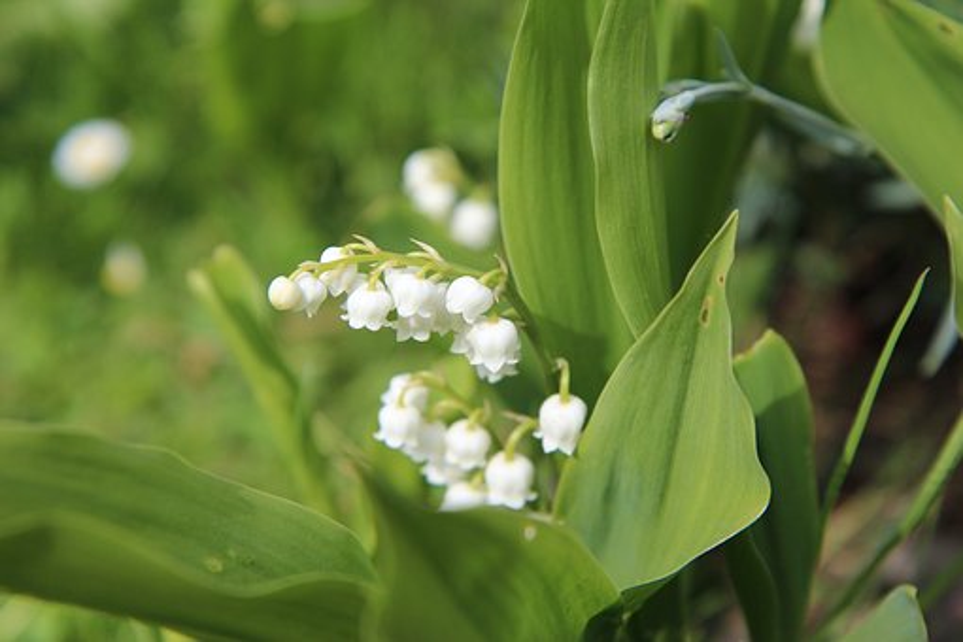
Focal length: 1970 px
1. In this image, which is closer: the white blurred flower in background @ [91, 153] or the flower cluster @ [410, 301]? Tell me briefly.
The flower cluster is the nearer one.
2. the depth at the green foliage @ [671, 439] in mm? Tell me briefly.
Its depth is about 248 mm.
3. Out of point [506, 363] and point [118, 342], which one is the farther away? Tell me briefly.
Point [118, 342] is the farther one.
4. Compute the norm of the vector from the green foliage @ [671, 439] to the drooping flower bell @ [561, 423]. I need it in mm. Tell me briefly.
Around 15 mm, point to point.
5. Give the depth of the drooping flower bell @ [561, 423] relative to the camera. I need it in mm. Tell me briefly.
Estimated at 255 mm.
